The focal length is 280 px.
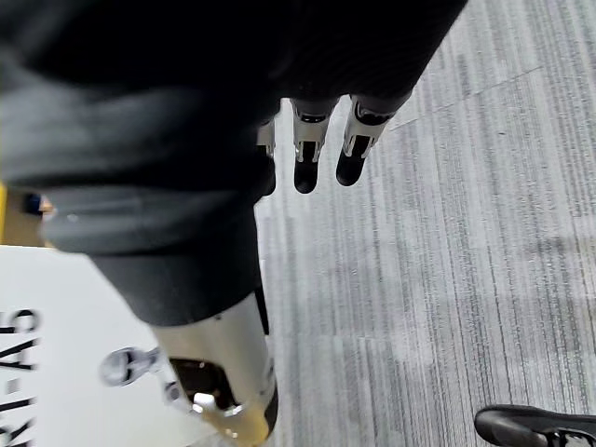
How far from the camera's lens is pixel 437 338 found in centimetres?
48.8

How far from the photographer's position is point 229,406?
0.077m

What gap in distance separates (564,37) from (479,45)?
114mm

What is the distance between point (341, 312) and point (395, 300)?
0.437 ft

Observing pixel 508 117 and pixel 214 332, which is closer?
pixel 214 332

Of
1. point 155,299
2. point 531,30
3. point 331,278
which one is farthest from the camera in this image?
point 331,278

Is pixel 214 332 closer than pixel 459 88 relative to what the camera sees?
Yes

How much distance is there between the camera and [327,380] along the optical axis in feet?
2.121

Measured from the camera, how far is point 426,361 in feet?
1.638

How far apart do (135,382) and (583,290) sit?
720 mm

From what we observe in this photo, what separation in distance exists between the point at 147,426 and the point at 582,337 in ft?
2.323

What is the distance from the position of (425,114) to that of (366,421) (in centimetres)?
61.1

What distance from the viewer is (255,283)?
74 mm

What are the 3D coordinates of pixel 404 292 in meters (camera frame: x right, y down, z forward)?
(0.215, 0.111, 0.530)

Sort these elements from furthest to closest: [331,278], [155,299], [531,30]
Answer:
[331,278] → [531,30] → [155,299]

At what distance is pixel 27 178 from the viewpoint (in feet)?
0.160

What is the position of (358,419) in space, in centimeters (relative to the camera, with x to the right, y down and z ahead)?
(14.1, 38.7, 58.6)

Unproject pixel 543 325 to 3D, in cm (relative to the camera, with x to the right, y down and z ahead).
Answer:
(35.5, 12.9, 39.2)

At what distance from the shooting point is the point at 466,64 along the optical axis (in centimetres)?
47.3

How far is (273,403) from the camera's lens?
0.092m

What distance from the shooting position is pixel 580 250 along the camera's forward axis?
36.8cm

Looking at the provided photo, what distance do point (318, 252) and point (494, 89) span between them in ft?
1.458
